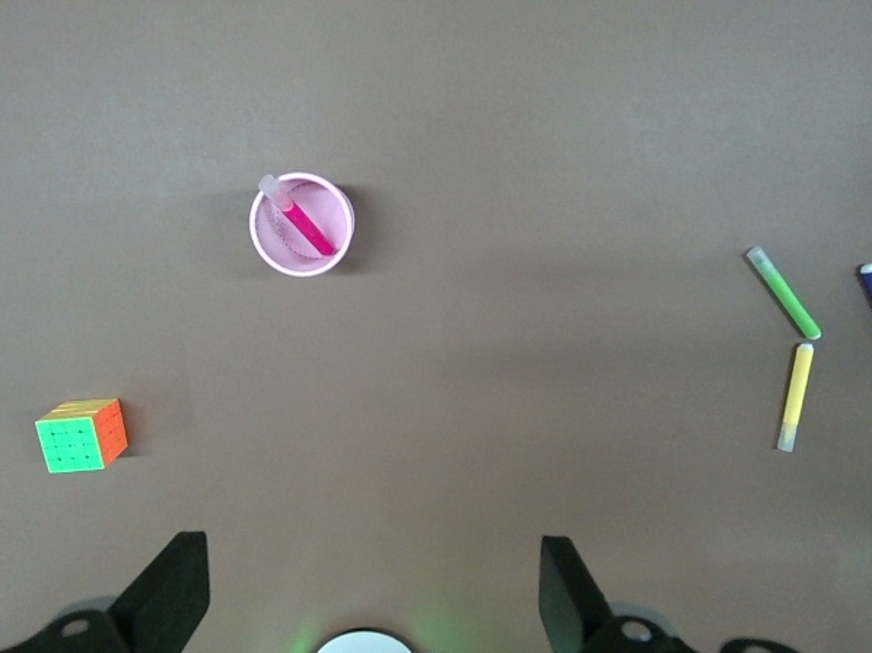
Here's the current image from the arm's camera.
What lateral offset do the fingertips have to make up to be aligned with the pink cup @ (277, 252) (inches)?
4.6 left

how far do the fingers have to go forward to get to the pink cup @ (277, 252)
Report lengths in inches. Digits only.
15.4

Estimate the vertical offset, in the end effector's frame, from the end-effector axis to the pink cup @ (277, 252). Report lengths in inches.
5.0 up

